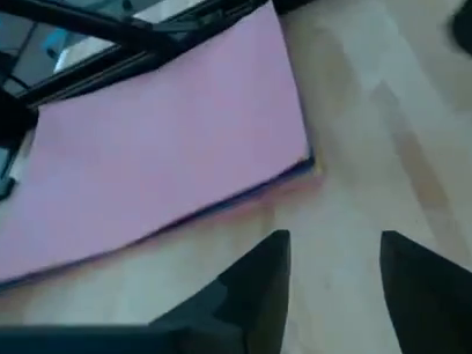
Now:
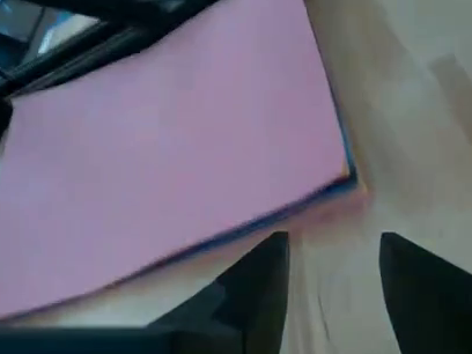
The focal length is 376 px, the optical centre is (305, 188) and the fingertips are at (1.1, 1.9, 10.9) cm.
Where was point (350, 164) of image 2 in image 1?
[310, 150]
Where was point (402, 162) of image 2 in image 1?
[346, 154]
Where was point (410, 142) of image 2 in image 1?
[353, 141]
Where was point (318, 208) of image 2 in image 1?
[286, 184]
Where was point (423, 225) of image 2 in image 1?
[359, 197]
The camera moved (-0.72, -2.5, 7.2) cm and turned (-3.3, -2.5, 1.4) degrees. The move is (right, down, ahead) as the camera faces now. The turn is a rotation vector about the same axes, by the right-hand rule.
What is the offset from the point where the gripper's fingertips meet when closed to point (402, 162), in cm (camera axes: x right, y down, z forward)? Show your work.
Same point in image 1: (346, 154)
Lens distortion: small
Corrected for the turn = (346, 154) rotated by (3.3, 2.5, -1.4) degrees = (362, 131)
Disparity in x = 362 − 402 = -40 px
Pixels from centre = 362 − 305 = 57 px
Depth = (focal length × move right − pixels from centre × move ahead) / disparity = (376 × (-0.72) − 57 × 7.2) / (-40) = (-270.72 − 410.4) / (-40) = -681.12 / (-40) = 17.0 cm
Right of the camera = (x − centre x) × depth / focal length = (402 − 305) × 17.0 / 376 = 4.4 cm
Down from the camera = (y − centre y) × depth / focal length = (162 − 188) × 17.0 / 376 = -1.2 cm
From the fingertips = (right, down, depth) − fingertips = (4.4, -1.2, 17.0) − (1.1, 1.9, 10.9) = (3.3, -3.1, 6.1) cm
Between the fingers? no
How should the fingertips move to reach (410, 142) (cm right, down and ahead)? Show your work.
Same point in image 1: (353, 141)
Lens distortion: small
Corrected for the turn = (353, 141) rotated by (3.3, 2.5, -1.4) degrees = (369, 117)
Disparity in x = 369 − 410 = -41 px
Pixels from centre = 369 − 305 = 64 px
Depth = (focal length × move right − pixels from centre × move ahead) / disparity = (376 × (-0.72) − 64 × 7.2) / (-41) = (-270.72 − 460.8) / (-41) = -731.52 / (-41) = 17.8 cm
Right of the camera = (x − centre x) × depth / focal length = (410 − 305) × 17.8 / 376 = 5.0 cm
Down from the camera = (y − centre y) × depth / focal length = (142 − 188) × 17.8 / 376 = -2.2 cm
From the fingertips = (right, down, depth) − fingertips = (5.0, -2.2, 17.8) − (1.1, 1.9, 10.9) = (3.9, -4.1, 6.9) cm
Between the fingers? no
